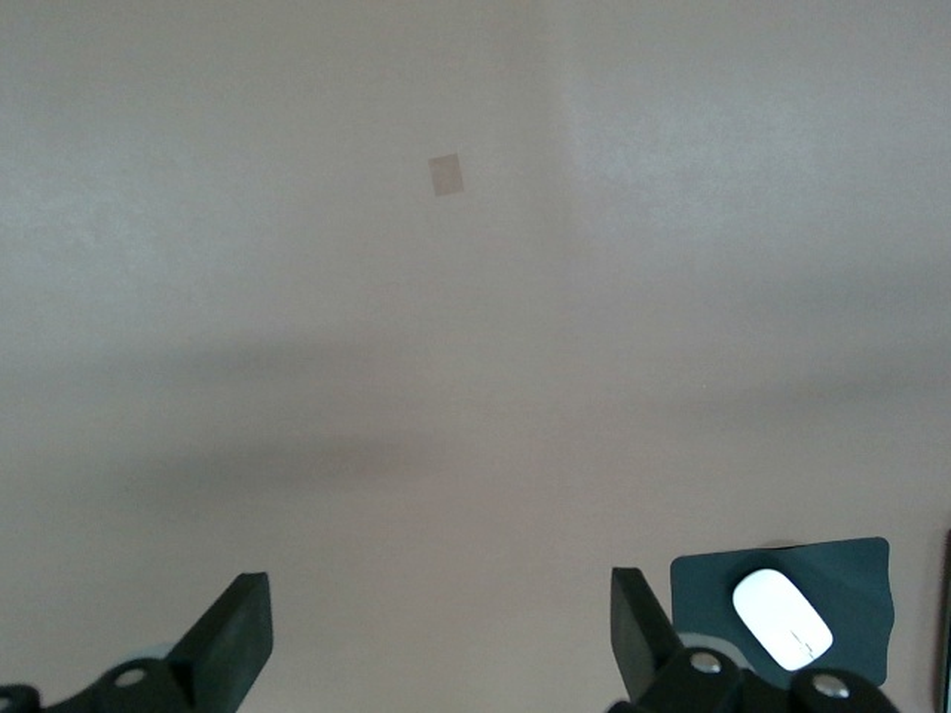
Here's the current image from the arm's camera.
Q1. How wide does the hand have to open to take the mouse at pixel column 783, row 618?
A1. 5.5 cm

